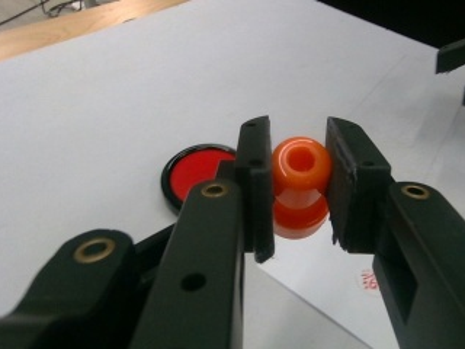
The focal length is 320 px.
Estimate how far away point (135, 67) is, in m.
0.325
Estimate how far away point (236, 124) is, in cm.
28.9
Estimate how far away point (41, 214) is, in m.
0.203
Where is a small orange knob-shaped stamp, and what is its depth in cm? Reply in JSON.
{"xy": [300, 156], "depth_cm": 10.2}
